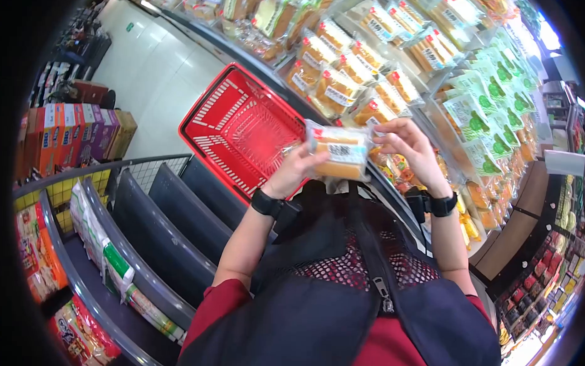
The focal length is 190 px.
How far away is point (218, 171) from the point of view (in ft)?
2.05

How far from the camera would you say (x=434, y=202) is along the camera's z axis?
0.26 meters

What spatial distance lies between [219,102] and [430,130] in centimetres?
73.5

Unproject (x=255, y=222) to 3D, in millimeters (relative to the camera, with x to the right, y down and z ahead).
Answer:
(-68, 72, 343)

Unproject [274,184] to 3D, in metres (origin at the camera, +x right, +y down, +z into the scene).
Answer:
(-0.031, 0.003, 0.323)

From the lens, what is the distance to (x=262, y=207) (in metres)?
0.34

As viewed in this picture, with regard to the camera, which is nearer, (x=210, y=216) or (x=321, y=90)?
(x=321, y=90)

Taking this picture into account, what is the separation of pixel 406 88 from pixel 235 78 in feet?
1.90

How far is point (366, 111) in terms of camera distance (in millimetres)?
368

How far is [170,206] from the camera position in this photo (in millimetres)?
973

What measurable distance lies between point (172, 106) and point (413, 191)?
2.48 m

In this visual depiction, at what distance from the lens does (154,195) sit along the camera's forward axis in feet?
3.17

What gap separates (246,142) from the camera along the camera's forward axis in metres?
0.87

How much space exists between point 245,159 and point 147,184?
692 millimetres

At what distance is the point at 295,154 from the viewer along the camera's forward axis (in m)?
0.33

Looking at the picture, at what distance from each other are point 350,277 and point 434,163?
0.711 ft

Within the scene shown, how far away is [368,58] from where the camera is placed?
341 mm

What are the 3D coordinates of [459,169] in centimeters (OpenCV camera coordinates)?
(50.6, -5.0, 41.8)

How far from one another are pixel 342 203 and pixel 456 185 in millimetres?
432
